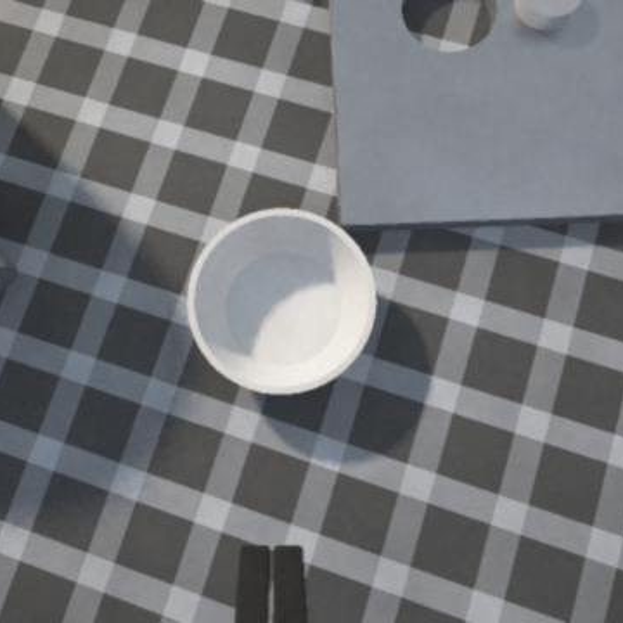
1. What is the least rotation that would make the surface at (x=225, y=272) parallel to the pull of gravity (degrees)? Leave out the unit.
25
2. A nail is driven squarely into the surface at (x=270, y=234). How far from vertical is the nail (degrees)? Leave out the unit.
65
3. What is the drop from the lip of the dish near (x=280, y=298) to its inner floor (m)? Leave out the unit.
0.023
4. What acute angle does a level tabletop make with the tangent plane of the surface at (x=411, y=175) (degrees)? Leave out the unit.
0
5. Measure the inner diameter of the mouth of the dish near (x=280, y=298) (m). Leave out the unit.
0.073
